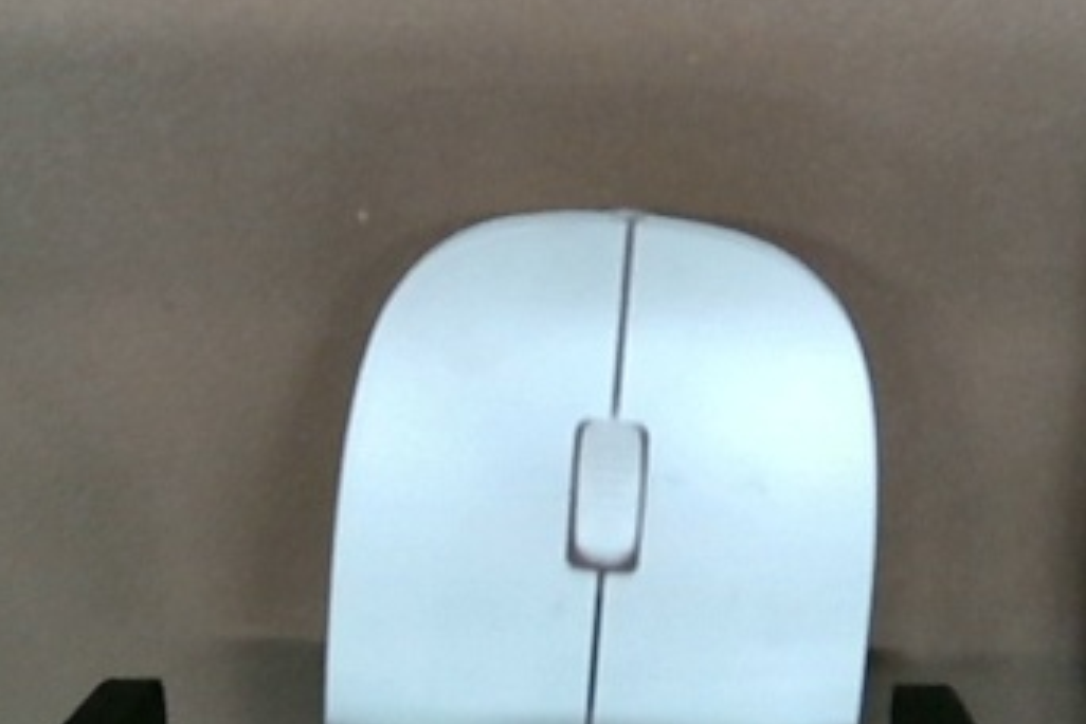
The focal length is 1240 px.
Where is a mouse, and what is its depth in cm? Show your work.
Location: (608, 487)
Endpoints: (328, 614), (864, 645)
Size in pixels = √((864 − 328)² + (645 − 614)²) = 537 px
Real size ≈ 5.5 cm
Depth = focal length × real size ÷ size in pixels = 1240 × 5.5 ÷ 537 = 12.7 cm
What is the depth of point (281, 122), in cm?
13.7
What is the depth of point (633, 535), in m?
0.12
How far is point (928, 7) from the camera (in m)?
0.13
